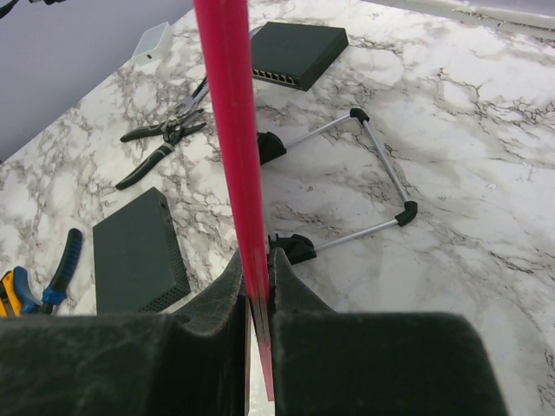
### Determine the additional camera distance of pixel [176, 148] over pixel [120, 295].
0.148 meters

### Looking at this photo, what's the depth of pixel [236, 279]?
0.104 meters

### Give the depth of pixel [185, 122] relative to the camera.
0.527 meters

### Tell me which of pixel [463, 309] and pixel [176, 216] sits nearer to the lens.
Pixel [463, 309]

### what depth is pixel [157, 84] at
0.649 meters

